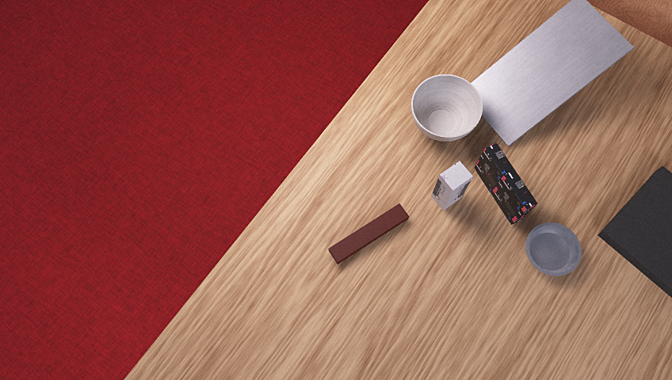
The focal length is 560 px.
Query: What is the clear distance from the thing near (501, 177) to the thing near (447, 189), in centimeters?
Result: 4.7 centimeters
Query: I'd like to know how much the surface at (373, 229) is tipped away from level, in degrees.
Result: 0 deg
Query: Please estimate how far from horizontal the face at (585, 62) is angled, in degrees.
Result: 23 deg
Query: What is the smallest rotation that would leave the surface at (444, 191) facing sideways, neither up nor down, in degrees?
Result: 0 deg
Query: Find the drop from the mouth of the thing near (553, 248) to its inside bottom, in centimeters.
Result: 1.8 centimeters
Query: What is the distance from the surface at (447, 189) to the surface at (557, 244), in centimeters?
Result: 21.4 centimeters
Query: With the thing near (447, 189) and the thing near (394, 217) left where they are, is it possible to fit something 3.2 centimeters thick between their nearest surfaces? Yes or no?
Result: Yes
